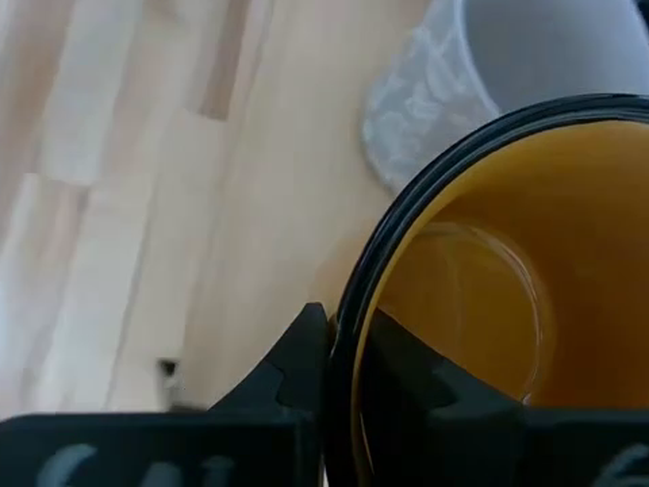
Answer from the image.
**Depth to the point at (180,66), please. Use centimeters.**
About 35.8 centimetres from the camera.

**Tell me which of the point at (296,402) and the point at (238,371) is more distant from the lens.**
The point at (238,371) is the more distant one.

**Depth-wise, the point at (26,422) or the point at (609,225): which comes first?**
The point at (26,422).

**checking depth order, the point at (454,284) or the point at (208,52) nearer the camera?**
The point at (454,284) is in front.

**Estimate the real-world distance between the point at (208,52) and the point at (454,284). Use centimeters.**
roughly 32.2 centimetres

